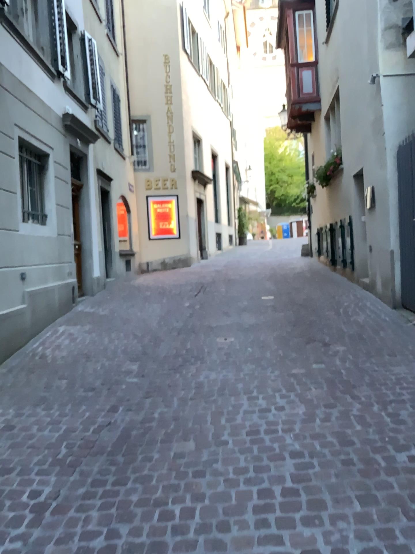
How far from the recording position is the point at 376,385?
3.38 metres

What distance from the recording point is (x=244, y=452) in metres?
2.56

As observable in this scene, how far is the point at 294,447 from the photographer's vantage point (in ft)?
8.38

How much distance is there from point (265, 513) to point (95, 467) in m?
1.03

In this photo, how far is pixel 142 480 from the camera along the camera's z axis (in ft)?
7.82

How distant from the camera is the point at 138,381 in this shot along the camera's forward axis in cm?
397

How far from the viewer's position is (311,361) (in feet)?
13.4

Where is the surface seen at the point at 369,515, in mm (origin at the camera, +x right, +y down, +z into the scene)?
(679, 1016, 1935)

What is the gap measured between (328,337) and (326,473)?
8.74ft

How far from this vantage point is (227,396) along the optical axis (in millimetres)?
3449

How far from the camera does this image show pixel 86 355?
15.7 ft

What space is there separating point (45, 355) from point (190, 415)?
2.27 m

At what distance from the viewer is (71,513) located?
2168mm

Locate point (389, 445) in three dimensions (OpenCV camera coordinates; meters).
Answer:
(0.98, 0.93, 2.48)

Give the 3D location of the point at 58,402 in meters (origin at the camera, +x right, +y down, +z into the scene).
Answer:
(-1.12, 0.99, 3.52)

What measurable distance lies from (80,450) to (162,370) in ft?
4.97
